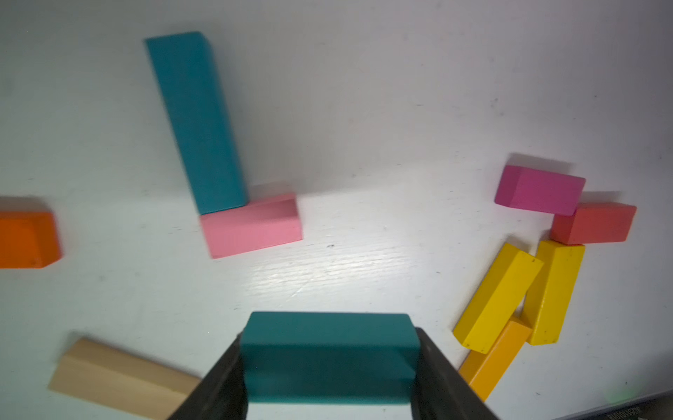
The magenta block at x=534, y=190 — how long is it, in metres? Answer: That's around 0.062 m.
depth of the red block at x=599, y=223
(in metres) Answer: Somewhere near 0.189 m.
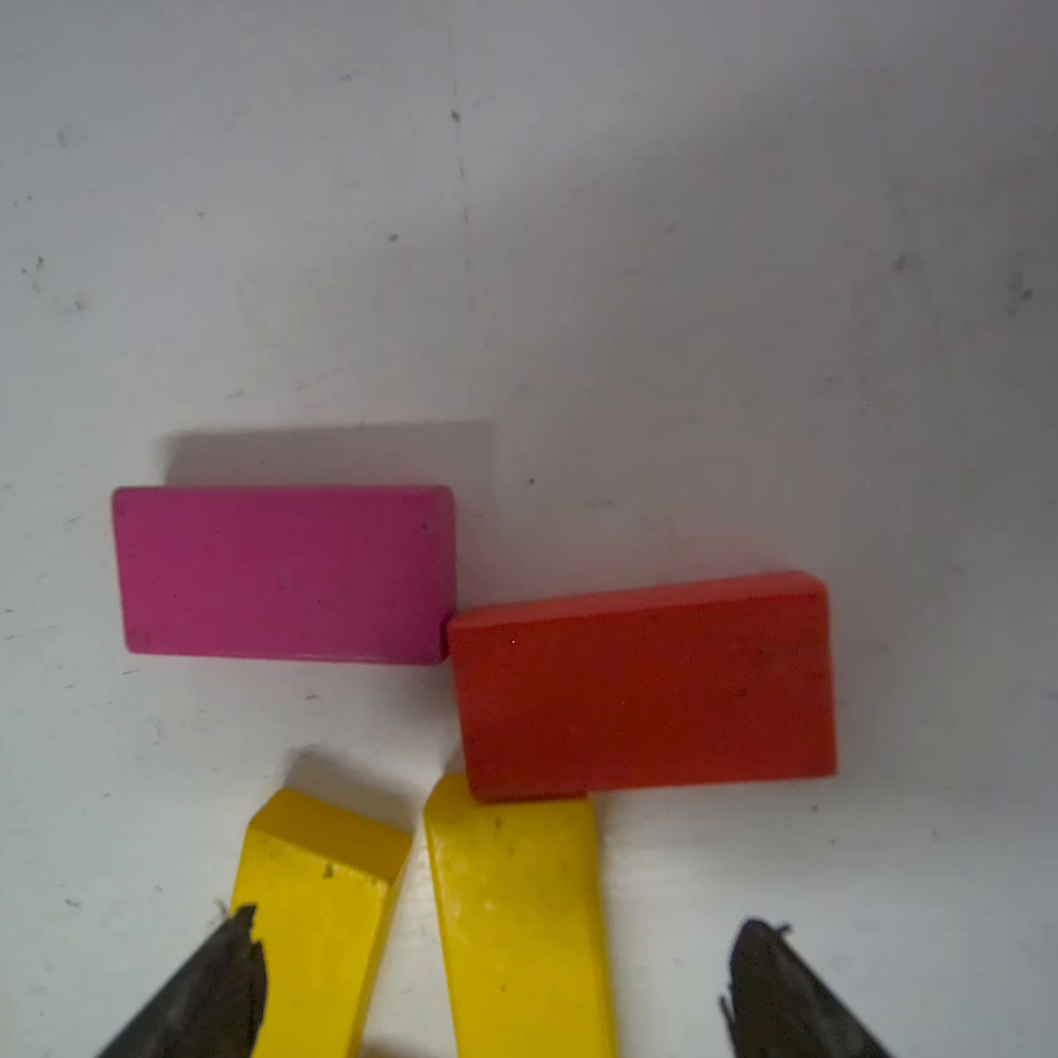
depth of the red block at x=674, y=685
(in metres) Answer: Somewhere near 0.105 m.
